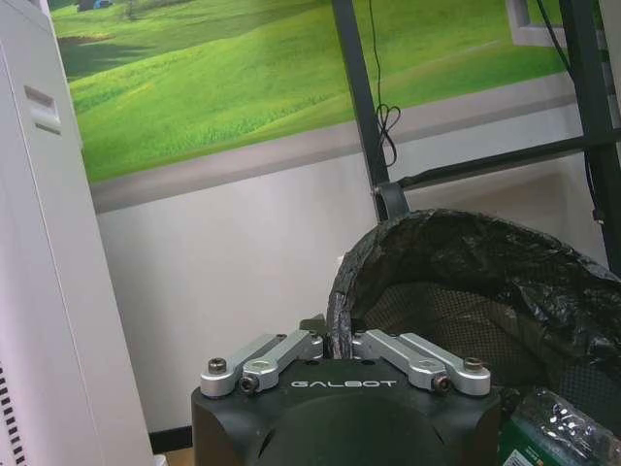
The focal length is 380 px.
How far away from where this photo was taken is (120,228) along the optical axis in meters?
1.026

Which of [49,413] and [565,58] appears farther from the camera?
[565,58]

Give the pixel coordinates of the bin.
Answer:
(456, 254)

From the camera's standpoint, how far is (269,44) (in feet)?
3.222

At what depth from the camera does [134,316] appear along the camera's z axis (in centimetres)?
104.0

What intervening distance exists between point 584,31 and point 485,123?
0.870 feet

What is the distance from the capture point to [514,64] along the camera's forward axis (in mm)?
961

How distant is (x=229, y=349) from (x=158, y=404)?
0.868 ft

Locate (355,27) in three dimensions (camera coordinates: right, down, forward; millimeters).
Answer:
(97, -467, 837)

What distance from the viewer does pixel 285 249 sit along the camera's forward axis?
101.2 cm

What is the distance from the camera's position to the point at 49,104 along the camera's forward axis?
2.279 feet

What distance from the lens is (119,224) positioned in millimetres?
1026

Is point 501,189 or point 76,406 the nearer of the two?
point 76,406

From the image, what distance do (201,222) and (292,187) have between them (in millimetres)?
261

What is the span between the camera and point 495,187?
98.0cm

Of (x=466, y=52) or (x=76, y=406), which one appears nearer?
(x=76, y=406)

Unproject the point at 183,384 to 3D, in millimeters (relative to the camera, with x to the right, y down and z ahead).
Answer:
(-351, 400, 1045)

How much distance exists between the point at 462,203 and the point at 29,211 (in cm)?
92.0
